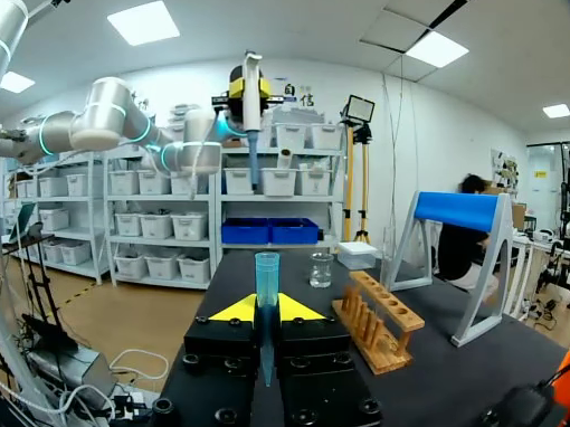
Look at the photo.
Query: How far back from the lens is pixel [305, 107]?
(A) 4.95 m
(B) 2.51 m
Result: B
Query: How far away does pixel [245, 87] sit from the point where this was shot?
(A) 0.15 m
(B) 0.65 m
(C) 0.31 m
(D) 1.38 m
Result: C
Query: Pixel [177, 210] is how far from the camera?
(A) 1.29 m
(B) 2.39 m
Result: B
